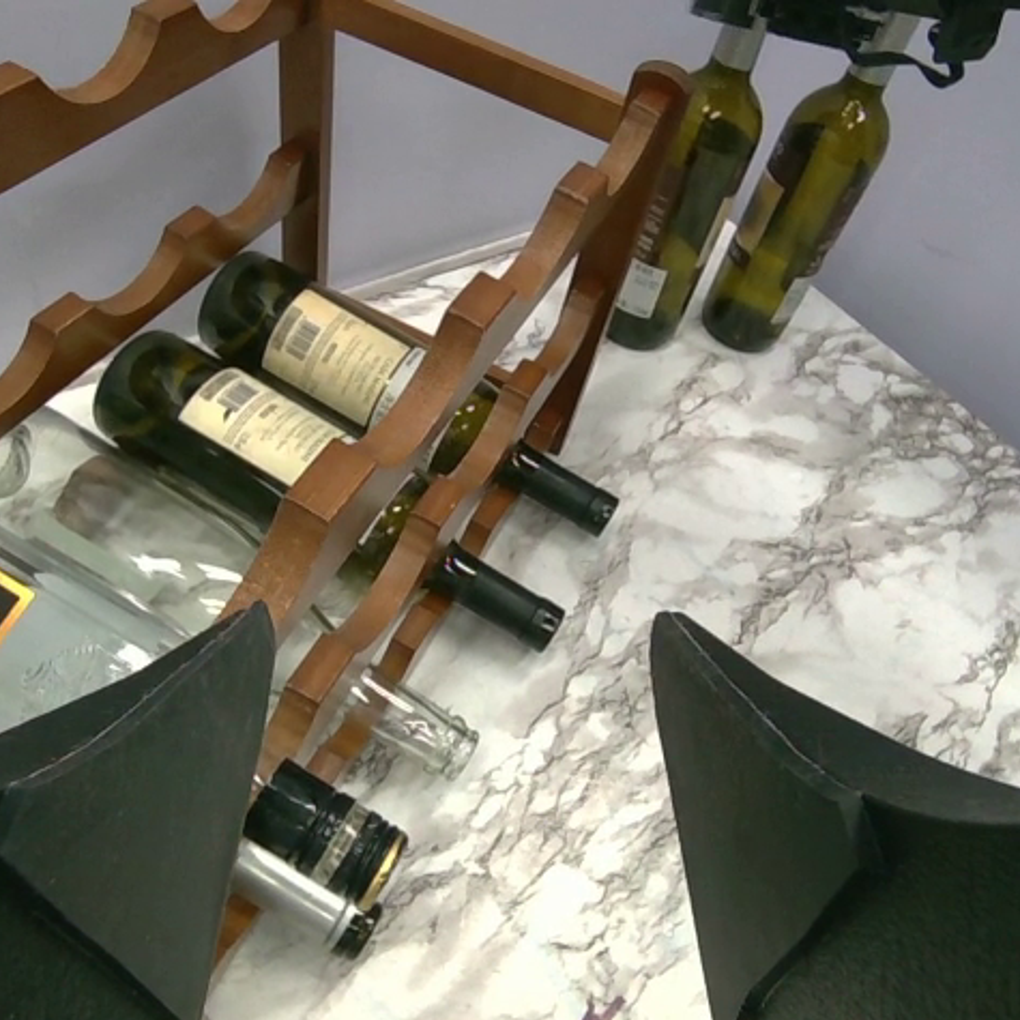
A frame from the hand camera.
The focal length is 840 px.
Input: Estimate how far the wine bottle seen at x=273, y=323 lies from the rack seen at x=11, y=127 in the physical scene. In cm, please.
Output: Estimated: 22.0 cm.
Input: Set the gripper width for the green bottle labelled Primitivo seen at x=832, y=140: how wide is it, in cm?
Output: About 7.0 cm, judging by the image.
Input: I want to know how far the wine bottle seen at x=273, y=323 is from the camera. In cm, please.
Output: About 53.1 cm.
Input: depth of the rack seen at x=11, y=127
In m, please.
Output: About 0.317 m from the camera.
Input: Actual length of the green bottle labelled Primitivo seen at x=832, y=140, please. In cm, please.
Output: Approximately 23.1 cm.
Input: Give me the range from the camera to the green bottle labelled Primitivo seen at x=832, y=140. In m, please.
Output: About 0.586 m from the camera.
